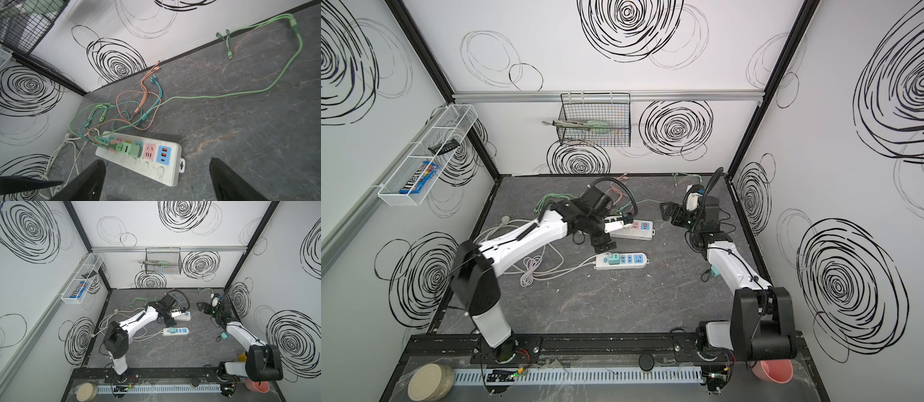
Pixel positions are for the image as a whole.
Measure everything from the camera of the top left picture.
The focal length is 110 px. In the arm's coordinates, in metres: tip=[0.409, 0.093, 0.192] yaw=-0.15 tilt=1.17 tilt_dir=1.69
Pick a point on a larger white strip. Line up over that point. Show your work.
Larger white strip: pixel (144, 156)
Where the gripper would land: (205, 175)
Error right in the image ~ -0.131 m
Error up in the image ~ 0.042 m
Image right, in the arm's axes = (cos(yaw), sin(yaw)) = (cos(-0.15), sin(-0.15)) = (0.989, -0.149)
Image up, in the arm's axes = (-sin(yaw), cos(yaw)) = (0.149, 0.989)
Move = error right * image right + error up * image up = -0.131 * (0.989, -0.149) + 0.042 * (0.149, 0.989) = (-0.123, 0.061) m
Target = tip + move = (0.409, 0.093) + (-0.123, 0.061) = (0.286, 0.154) m
Distance to move = sqrt((-0.123)**2 + 0.061**2) = 0.137 m
Already lined up (within 0.02 m)? 0.137 >= 0.02, so no
